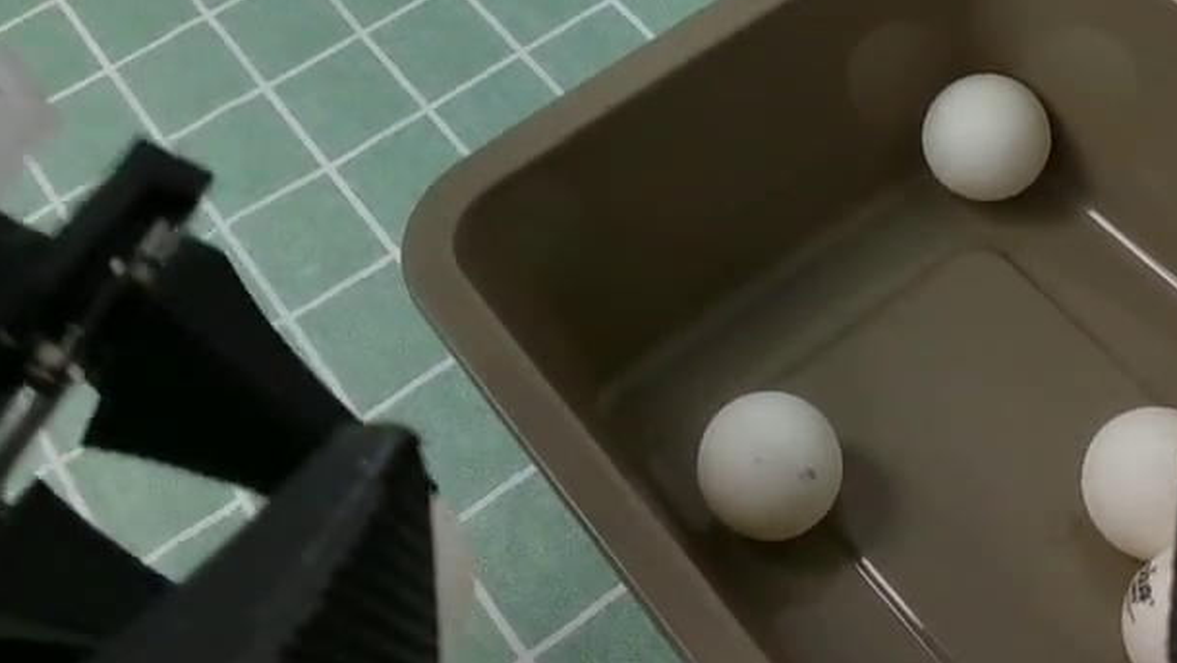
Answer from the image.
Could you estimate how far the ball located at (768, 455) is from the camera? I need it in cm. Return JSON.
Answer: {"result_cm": 47.4}
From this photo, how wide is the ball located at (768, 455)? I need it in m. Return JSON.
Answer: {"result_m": 0.040}
